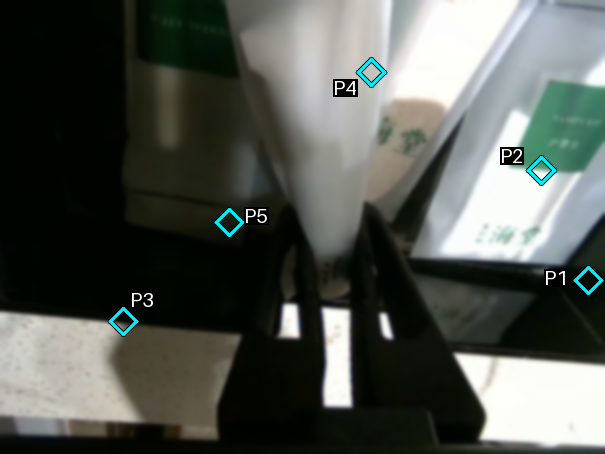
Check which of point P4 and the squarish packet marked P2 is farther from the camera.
the squarish packet marked P2
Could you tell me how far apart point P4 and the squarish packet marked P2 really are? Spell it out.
three inches
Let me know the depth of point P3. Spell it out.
five inches
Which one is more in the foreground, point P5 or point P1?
point P5
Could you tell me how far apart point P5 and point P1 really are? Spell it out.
six inches
